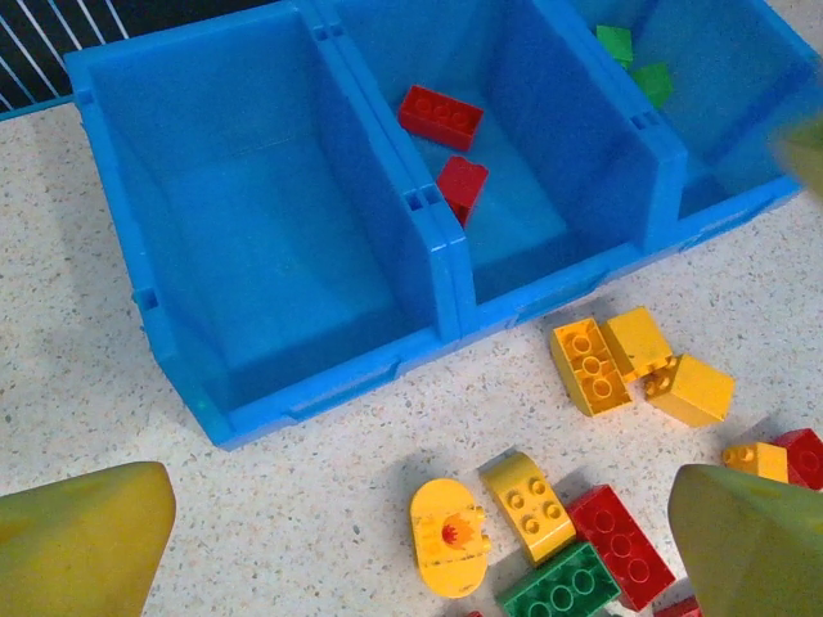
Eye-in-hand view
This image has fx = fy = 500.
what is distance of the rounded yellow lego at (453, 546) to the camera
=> 28.1 cm
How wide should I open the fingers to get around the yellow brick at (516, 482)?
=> 3.3 cm
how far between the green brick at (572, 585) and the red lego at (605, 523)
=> 4.2 cm
